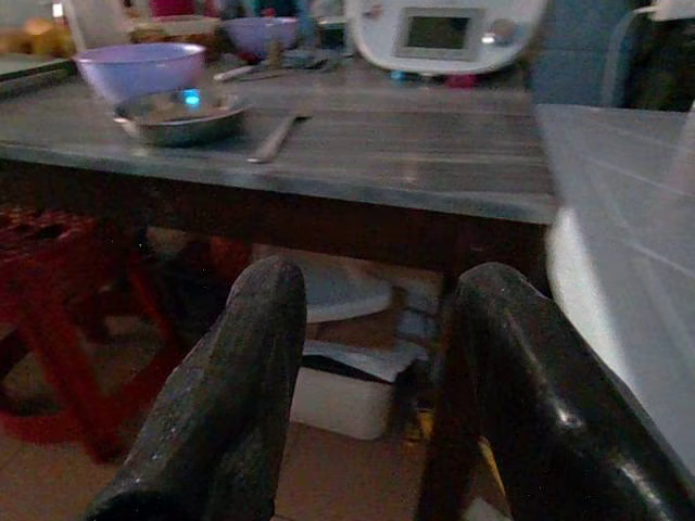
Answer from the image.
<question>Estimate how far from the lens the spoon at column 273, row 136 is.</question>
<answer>approximately 462 mm</answer>
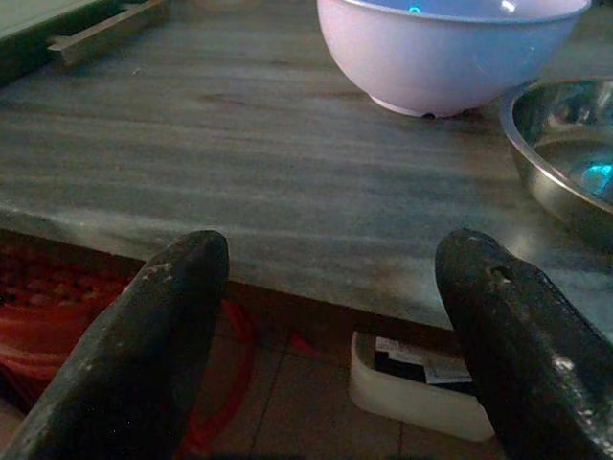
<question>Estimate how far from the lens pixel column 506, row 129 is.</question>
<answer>approximately 160 mm</answer>
